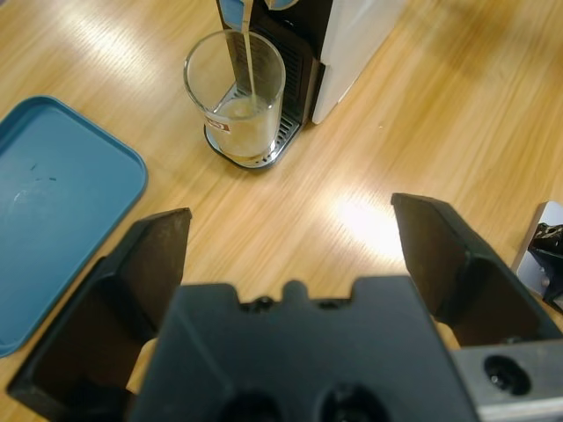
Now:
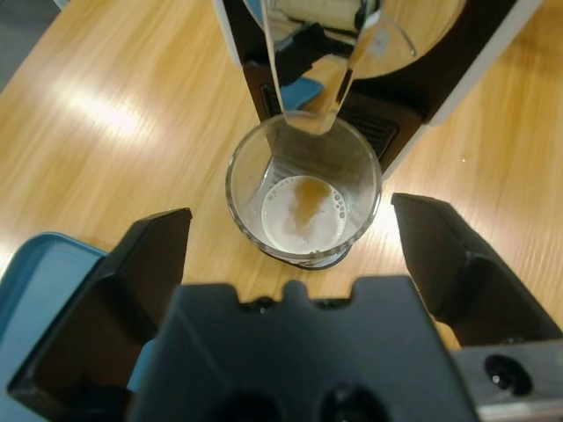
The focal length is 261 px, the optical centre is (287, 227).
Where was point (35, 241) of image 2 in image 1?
[35, 101]
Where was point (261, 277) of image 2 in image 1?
[208, 170]
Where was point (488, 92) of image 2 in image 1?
[415, 82]
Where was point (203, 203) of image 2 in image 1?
[176, 106]
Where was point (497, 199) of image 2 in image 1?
[394, 159]
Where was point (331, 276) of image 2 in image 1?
[260, 182]
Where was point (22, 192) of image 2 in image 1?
[31, 62]
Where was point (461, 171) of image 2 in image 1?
[375, 133]
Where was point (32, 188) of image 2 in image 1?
[39, 61]
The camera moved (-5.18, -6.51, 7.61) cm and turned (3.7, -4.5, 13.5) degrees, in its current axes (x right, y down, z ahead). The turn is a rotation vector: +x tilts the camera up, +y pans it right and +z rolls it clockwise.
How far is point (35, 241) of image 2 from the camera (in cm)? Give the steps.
Match in image 1: (35, 101)
Lens distortion: too large to triangulate
Depth by eye: about 22.2 cm
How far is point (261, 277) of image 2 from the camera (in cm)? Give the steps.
Match in image 1: (208, 170)
Lens distortion: small
Corrected for the turn = (208, 170) rotated by (-3.7, 4.5, -13.5) degrees = (222, 205)
Disparity in y = 205 - 277 = -72 px
Pixels from centre = 205 - 227 = -22 px
Depth = (focal length * move down - pixels from centre * move ahead) / disparity = (261 * (-6.51) - (-22) * 7.61) / (-72) = (-1699.11 - (-167.42)) / (-72) = -1531.69 / (-72) = 21.3 cm
